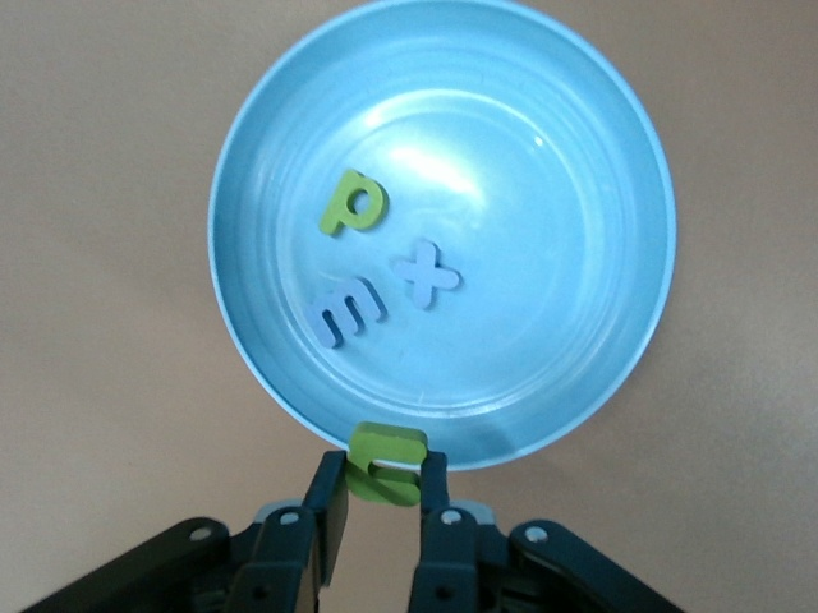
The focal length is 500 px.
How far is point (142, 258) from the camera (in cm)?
26.7
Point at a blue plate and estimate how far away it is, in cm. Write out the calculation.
Position in the image: (509, 147)
Opposite edges: (210, 234), (674, 234)
Apparent size = 674 - 210 = 464 px
Physical size ~ 19.6 cm
Distance from the camera = focal length * physical size / apparent size = 500 * 19.6 / 464 = 21.1 cm
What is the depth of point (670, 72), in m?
0.204
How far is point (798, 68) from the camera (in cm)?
19.6
